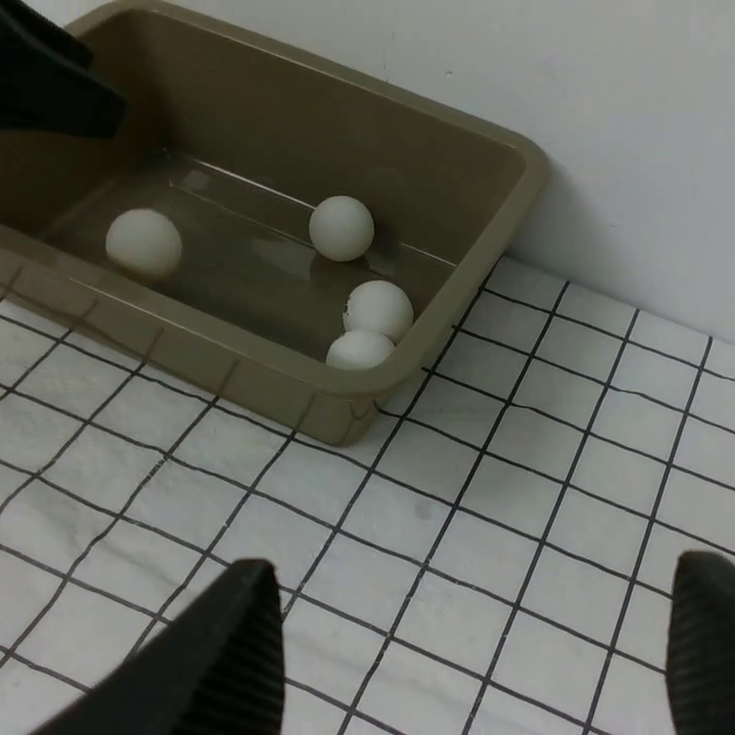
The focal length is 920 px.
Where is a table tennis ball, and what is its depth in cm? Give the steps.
Pixel: (340, 217)
Opposite edges: (309, 228), (374, 228)
Span in pixels = 374 - 309 = 65 px
Physical span ~ 3.9 cm
Distance = focal length * physical span / span in pixels = 920 * 3.9 / 65 = 55.2 cm
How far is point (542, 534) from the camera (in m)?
0.471
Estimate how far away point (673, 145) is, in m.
0.505
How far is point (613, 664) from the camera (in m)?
0.428
